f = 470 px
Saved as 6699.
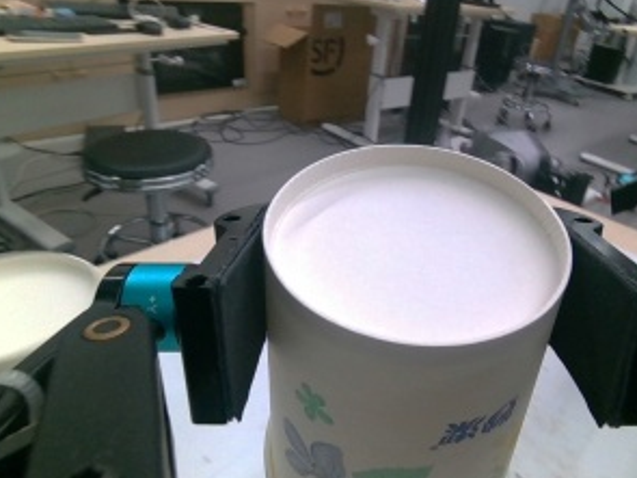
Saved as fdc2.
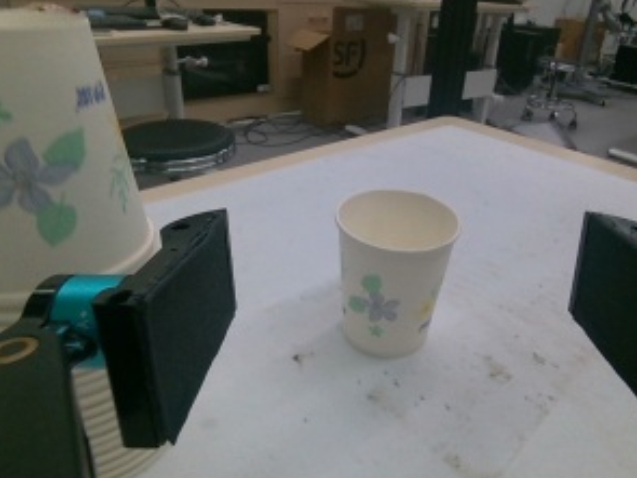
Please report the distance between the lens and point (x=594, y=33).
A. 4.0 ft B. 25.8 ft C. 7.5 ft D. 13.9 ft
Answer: D
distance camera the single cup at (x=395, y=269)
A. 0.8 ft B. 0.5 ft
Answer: A
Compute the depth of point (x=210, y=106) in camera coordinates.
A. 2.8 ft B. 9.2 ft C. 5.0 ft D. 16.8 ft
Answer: B
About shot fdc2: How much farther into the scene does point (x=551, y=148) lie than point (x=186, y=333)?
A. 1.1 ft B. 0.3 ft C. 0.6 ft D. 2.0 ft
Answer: D
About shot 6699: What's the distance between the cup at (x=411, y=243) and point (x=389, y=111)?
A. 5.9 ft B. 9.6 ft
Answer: B
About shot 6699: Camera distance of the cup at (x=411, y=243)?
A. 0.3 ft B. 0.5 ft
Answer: A
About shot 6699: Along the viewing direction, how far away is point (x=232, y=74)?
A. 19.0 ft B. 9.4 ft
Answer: B
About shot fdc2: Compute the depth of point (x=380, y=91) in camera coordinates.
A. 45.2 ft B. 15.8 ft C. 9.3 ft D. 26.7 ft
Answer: C
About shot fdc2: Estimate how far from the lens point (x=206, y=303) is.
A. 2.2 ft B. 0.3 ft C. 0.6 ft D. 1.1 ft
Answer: B
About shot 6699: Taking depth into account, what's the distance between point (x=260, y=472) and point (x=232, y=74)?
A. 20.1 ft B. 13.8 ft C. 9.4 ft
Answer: C
